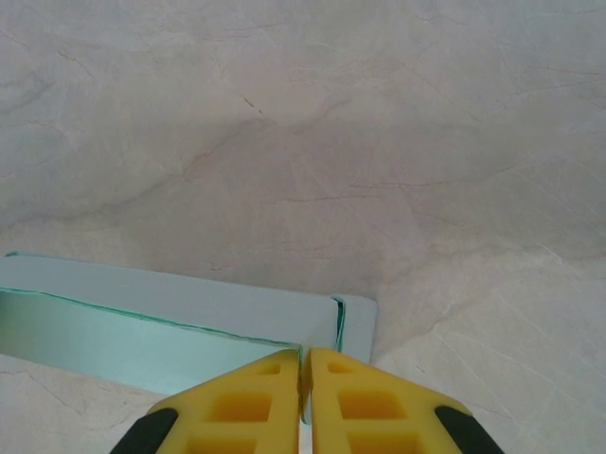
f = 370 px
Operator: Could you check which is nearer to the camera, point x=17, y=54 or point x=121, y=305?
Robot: Point x=121, y=305 is closer.
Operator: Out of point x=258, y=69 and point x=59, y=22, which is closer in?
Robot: Point x=258, y=69, by the look of it.
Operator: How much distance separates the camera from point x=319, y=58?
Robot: About 245 millimetres.
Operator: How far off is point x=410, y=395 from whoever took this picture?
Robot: I'd say 67 millimetres.
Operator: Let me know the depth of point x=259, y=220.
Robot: Roughly 240 millimetres from the viewpoint.
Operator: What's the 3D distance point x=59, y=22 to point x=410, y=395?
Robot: I get 405 millimetres.
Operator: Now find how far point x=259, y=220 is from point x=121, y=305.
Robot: Around 126 millimetres, point to point.
